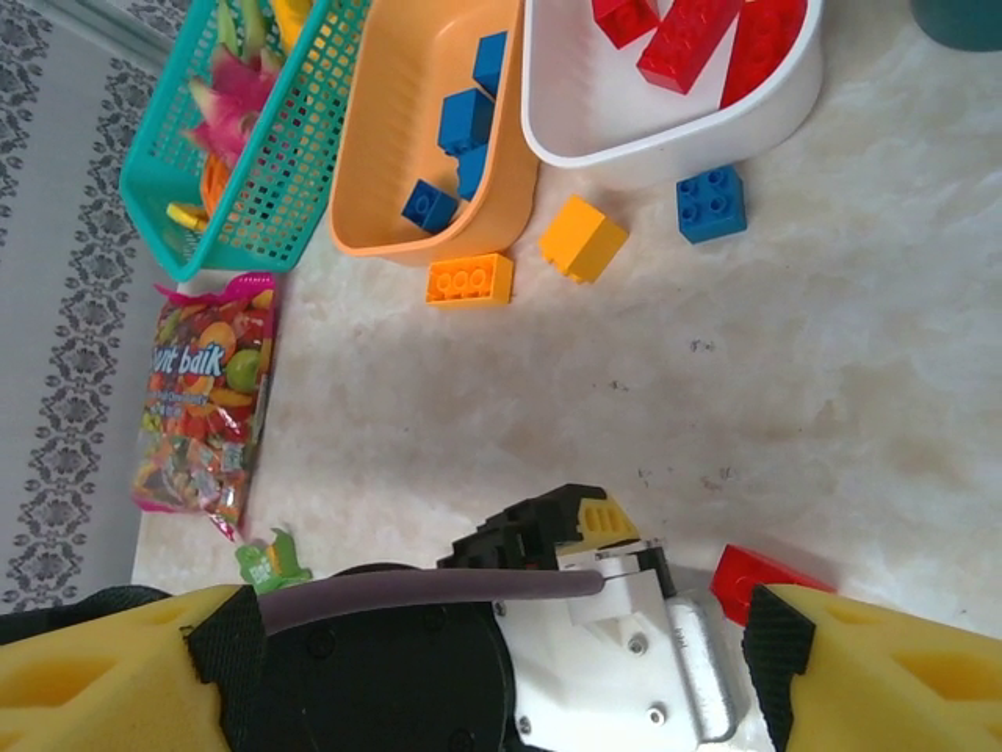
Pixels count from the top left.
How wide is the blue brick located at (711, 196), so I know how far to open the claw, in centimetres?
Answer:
3.3cm
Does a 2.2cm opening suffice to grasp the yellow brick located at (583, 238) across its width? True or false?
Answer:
false
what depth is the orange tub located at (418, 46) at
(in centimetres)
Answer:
52.4cm
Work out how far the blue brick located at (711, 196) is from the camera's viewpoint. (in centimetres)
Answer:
33.3cm
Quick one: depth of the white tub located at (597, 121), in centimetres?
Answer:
40.9cm
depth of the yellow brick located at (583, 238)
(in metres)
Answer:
0.364m
